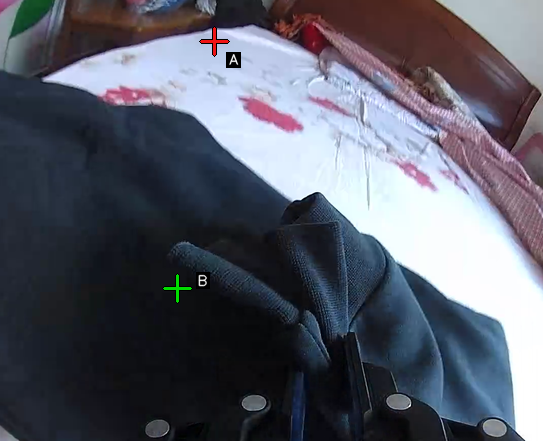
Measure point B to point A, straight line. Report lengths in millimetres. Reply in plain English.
Estimated: 750 mm.
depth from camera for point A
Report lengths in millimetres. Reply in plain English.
I'd say 712 mm.
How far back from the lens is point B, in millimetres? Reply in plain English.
The depth is 162 mm.
